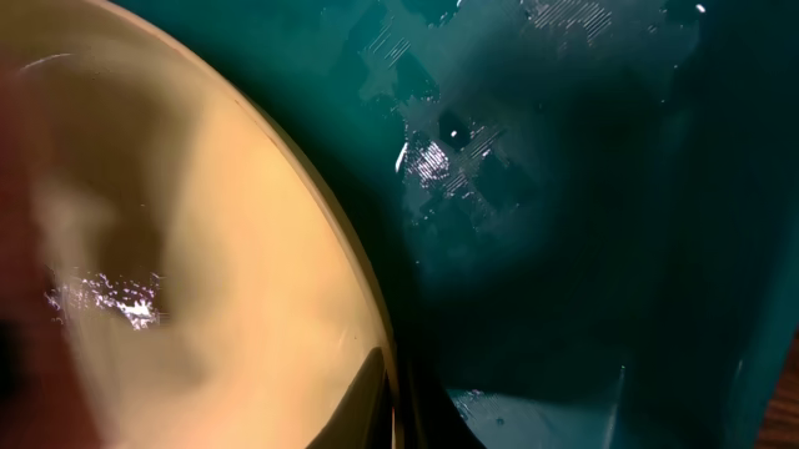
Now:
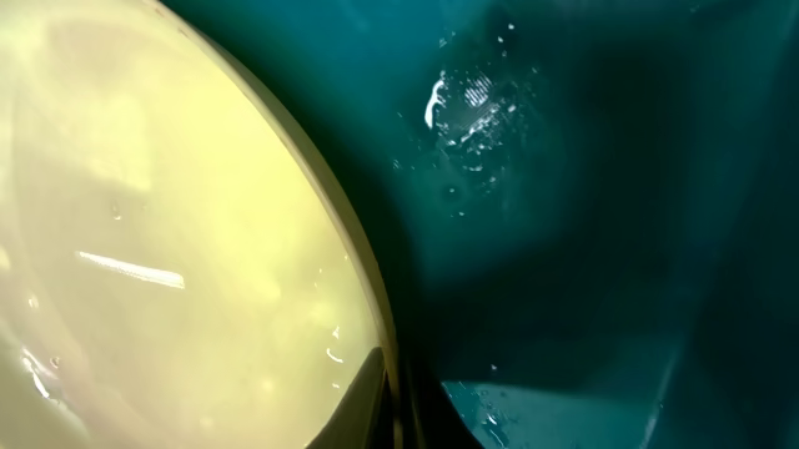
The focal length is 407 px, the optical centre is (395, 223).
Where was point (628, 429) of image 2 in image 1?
out of view
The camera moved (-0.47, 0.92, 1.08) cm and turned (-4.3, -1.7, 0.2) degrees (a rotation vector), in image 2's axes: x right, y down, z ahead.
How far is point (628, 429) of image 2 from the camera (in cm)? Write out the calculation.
Same point in image 1: out of view, so can't triangulate
Depth ≈ 8.7 cm
